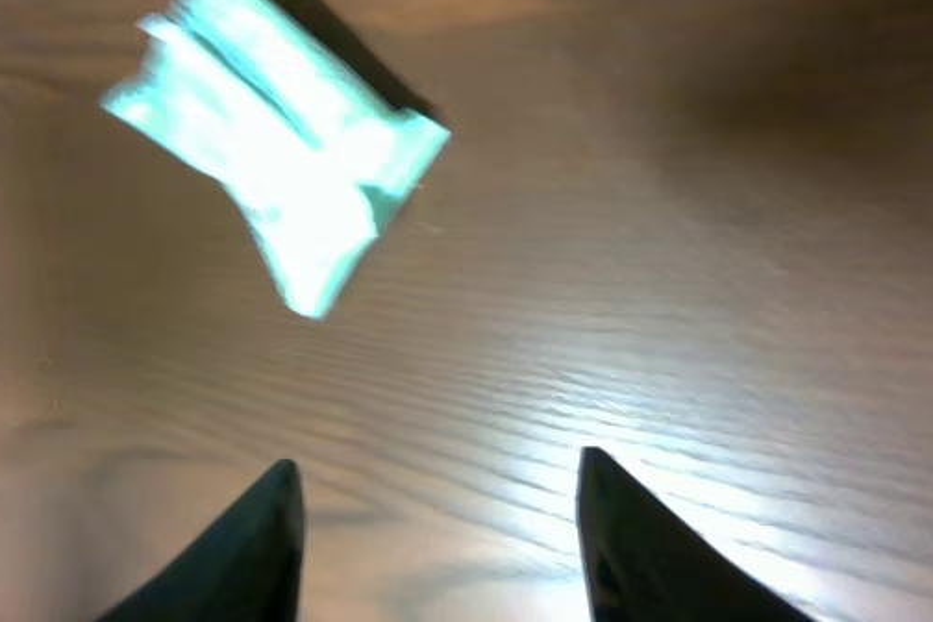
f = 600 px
Depth-wise, along the approach, the mint packet lies in front of the fingers by 15.1 cm.
To face the mint packet head-on, the hand should translate 6.7 cm left and 4.3 cm up.
